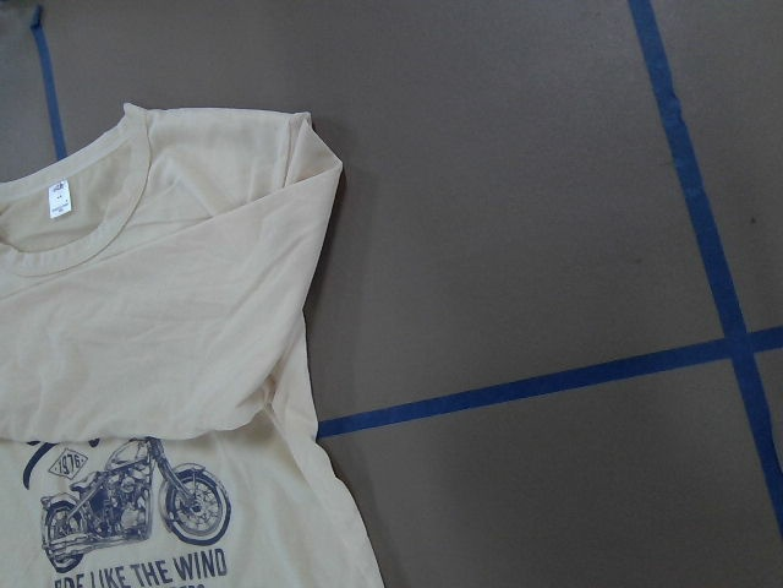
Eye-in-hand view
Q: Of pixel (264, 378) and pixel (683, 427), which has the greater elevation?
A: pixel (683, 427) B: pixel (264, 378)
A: B
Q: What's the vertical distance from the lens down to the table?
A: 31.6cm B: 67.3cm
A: A
